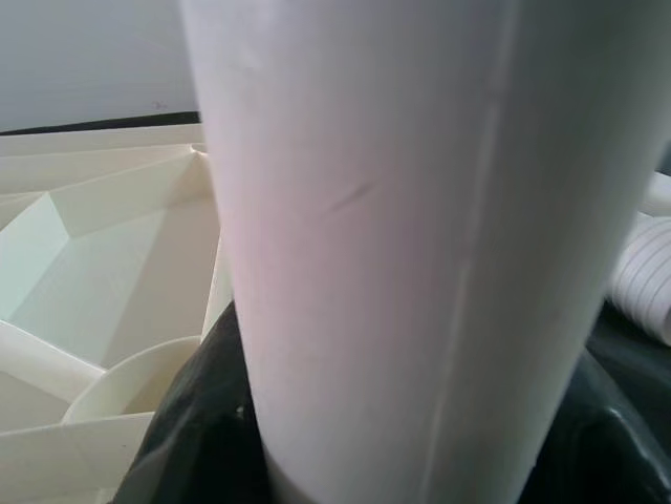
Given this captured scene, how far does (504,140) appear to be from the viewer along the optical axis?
0.04 metres

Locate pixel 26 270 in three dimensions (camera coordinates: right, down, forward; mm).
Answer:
(-154, 12, 211)

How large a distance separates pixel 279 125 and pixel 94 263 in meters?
0.21

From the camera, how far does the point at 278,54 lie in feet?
0.14

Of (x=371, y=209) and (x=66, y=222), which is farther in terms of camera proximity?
(x=66, y=222)

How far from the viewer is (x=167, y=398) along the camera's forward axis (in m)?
0.06

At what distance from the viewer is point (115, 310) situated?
183mm

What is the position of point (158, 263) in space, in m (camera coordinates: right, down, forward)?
(-0.089, 0.008, 0.214)

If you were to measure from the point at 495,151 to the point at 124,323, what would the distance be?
0.17m

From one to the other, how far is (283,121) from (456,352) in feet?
0.11

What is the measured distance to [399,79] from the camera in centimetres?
4.1

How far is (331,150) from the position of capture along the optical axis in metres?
0.04

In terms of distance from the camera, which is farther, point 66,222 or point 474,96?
point 66,222

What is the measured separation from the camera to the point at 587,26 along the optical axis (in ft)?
0.12

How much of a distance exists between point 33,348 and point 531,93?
7.48 inches

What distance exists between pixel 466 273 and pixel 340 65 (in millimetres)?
26

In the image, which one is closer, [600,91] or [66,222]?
[600,91]

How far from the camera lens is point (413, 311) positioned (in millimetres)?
50

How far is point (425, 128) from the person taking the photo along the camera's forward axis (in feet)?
0.14

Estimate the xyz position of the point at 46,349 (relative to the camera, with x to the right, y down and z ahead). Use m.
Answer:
(-0.110, 0.039, 0.161)
